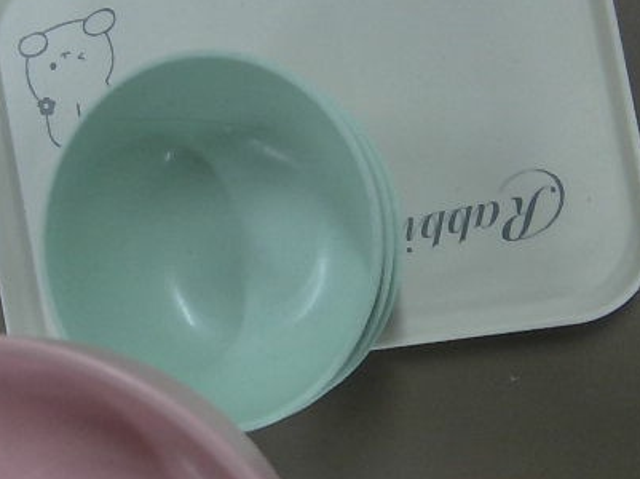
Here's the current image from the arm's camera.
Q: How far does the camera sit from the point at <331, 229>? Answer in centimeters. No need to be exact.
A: 31
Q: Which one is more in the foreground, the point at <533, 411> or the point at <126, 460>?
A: point at <126, 460>
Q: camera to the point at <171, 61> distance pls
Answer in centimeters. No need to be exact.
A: 26
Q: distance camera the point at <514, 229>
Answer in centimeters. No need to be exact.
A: 31
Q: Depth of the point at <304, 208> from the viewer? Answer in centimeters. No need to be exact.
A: 31
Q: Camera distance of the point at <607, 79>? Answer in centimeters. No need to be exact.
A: 30
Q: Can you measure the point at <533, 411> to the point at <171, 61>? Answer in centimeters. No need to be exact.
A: 20
